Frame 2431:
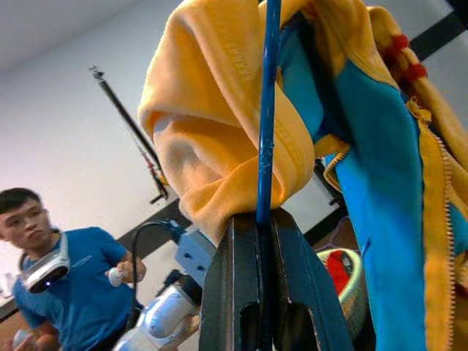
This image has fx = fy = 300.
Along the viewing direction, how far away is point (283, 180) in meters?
0.094 m
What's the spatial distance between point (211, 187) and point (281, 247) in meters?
0.037 m
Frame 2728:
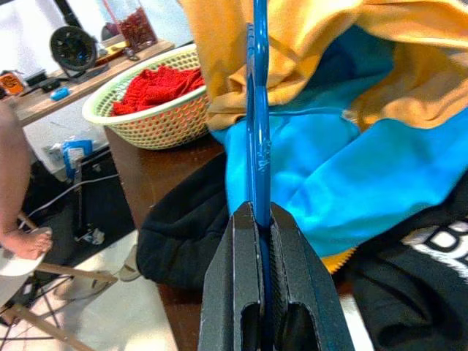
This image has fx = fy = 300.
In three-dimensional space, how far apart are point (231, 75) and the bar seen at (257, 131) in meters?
0.226 m
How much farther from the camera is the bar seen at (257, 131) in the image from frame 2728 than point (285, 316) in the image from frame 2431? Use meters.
0.028 m
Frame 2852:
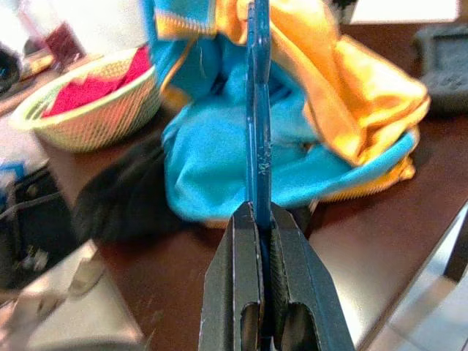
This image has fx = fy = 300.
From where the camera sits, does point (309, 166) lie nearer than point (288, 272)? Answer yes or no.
no
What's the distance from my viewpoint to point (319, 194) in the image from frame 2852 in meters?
0.264 m
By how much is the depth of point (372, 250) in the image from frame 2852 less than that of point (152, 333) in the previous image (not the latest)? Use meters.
0.754 m
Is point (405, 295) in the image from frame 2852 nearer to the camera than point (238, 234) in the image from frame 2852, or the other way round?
point (238, 234) in the image from frame 2852
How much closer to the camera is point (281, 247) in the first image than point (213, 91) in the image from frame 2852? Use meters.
0.295 m
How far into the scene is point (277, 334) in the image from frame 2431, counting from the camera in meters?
0.067 m
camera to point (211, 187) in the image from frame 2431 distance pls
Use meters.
0.104 m
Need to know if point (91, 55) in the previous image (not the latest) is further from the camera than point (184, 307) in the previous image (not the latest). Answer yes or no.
yes
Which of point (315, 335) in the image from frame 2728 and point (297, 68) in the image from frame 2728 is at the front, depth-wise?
point (315, 335) in the image from frame 2728
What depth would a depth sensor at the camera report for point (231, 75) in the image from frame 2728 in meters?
0.301 m
